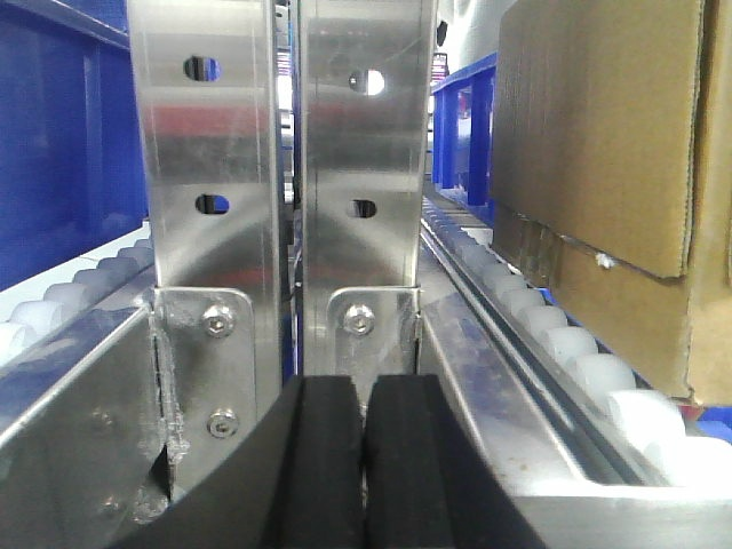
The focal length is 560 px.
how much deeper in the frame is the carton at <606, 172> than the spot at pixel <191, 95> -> Roughly 7.8 centimeters farther from the camera.
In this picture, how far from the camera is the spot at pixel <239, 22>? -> The camera is 19.1 centimeters from the spot at pixel <239, 22>.
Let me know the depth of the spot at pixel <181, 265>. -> Somewhere near 22.3 centimeters.
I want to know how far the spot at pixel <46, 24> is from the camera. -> The spot at pixel <46, 24> sits about 35.5 centimeters away.
